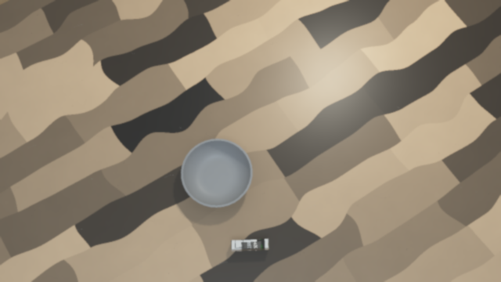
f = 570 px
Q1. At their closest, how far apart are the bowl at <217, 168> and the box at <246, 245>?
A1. About 51 mm

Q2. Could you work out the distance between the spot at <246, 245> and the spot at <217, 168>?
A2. About 134 mm

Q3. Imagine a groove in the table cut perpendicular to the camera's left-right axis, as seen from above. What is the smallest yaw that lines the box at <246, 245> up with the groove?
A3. About 87°

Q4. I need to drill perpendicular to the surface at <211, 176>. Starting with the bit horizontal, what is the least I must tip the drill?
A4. About 90°

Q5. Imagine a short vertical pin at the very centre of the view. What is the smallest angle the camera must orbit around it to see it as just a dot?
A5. About 20°

